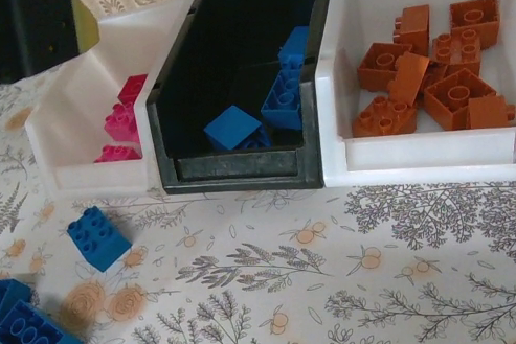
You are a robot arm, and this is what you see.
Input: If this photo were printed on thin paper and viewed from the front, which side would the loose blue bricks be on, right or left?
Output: Left
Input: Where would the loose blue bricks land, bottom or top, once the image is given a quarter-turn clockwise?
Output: Top
